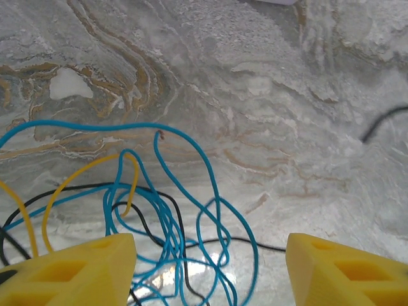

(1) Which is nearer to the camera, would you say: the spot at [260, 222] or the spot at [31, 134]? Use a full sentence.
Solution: Depth-wise, of the spot at [260, 222] and the spot at [31, 134], the nearer is the spot at [31, 134].
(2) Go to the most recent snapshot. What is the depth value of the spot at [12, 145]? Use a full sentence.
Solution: Along the camera's viewing axis, the spot at [12, 145] is 0.127 meters out.
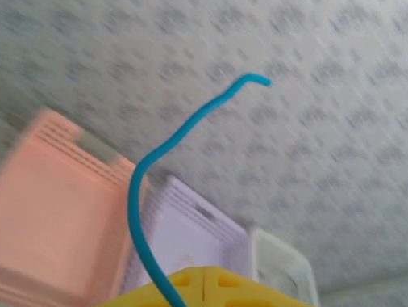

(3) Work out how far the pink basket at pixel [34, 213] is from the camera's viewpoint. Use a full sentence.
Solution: Relative to the camera, the pink basket at pixel [34, 213] sits at a depth of 0.487 meters.
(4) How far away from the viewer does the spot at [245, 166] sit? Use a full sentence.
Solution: The distance between the camera and the spot at [245, 166] comes out to 0.684 meters.
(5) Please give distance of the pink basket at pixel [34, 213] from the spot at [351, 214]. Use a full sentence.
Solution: The pink basket at pixel [34, 213] and the spot at [351, 214] sit about 0.675 meters from each other.
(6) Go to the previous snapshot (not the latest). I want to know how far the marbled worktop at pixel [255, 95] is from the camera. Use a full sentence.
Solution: The marbled worktop at pixel [255, 95] is at a depth of 0.195 meters.
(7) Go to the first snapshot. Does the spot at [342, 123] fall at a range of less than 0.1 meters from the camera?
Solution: No.
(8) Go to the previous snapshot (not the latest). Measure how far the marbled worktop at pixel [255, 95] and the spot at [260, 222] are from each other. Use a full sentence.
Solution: The 3D distance between the marbled worktop at pixel [255, 95] and the spot at [260, 222] comes to 0.098 meters.
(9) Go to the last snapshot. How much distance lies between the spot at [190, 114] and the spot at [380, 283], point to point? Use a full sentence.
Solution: Measured point to point, the spot at [190, 114] and the spot at [380, 283] are 0.762 meters apart.
